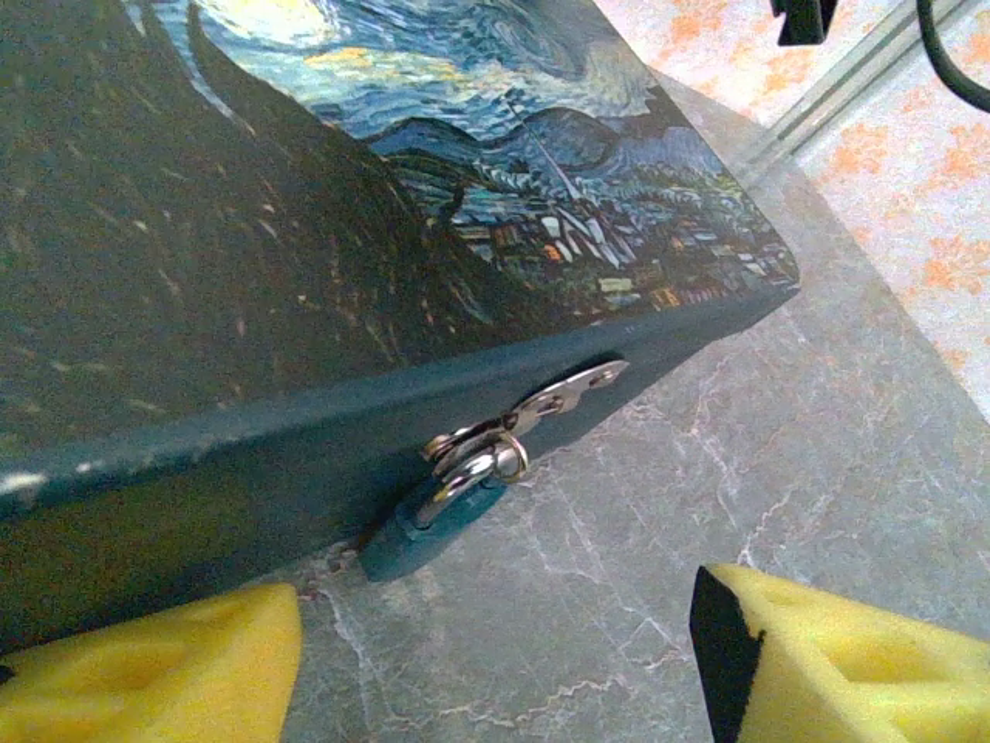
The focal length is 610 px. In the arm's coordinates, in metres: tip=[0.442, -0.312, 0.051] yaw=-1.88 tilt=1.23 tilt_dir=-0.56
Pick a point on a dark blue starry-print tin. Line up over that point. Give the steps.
Dark blue starry-print tin: pixel (310, 231)
Going straight down, the gripper lands at: (390, 655)
Gap right in the picture: about -0.045 m
Gap up in the picture: about 0.026 m
Picture right, in the arm's axes = (cos(yaw), sin(yaw)) = (cos(-1.88), sin(-1.88)) = (-0.304, -0.953)
Picture up, in the arm's axes = (-sin(yaw), cos(yaw)) = (0.953, -0.304)
Move = gap right * picture right + gap up * picture up = -0.045 * (-0.304, -0.953) + 0.026 * (0.953, -0.304) = (0.038, 0.035) m
Goal = tip + move = (0.442, -0.312) + (0.038, 0.035) = (0.480, -0.277) m
Length of the move = sqrt(0.038^2 + 0.035^2) = 0.052 m
Lined up before moving (within 0.02 m)? 0.052 >= 0.02, so no
